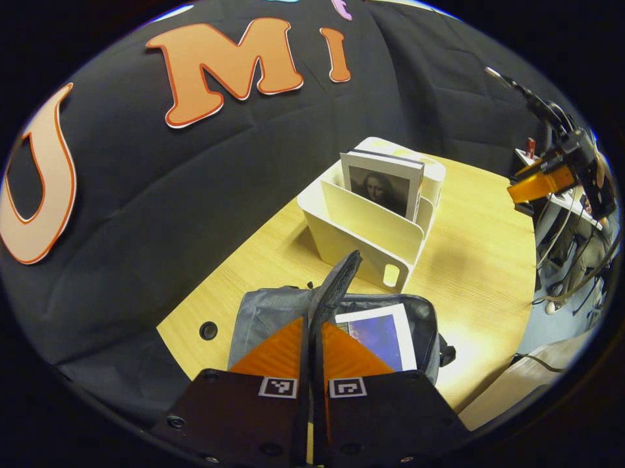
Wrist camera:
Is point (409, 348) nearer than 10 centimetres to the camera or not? no
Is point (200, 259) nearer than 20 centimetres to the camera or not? no
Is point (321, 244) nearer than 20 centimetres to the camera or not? no
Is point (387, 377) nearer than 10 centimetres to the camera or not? yes
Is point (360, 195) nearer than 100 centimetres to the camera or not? yes
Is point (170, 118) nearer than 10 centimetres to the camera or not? no
